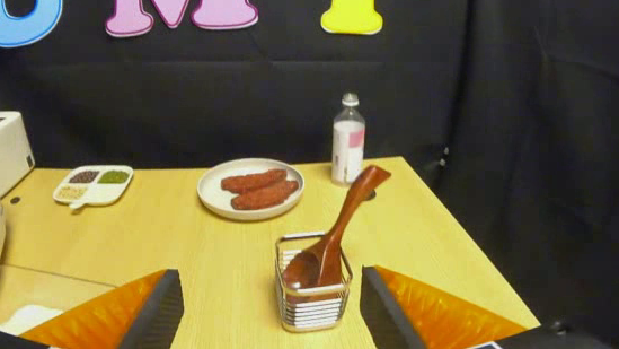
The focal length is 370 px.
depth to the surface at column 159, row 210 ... 634 mm
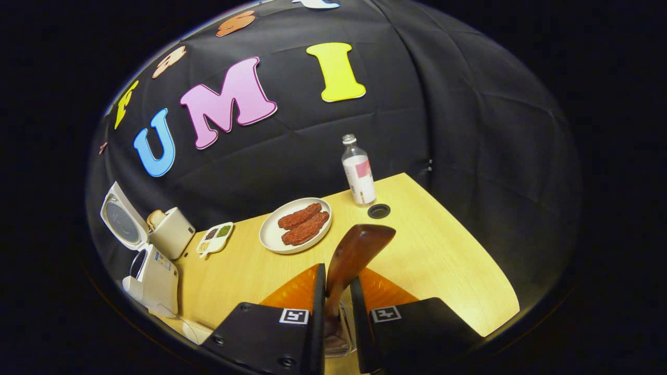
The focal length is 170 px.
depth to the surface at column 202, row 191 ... 556 mm
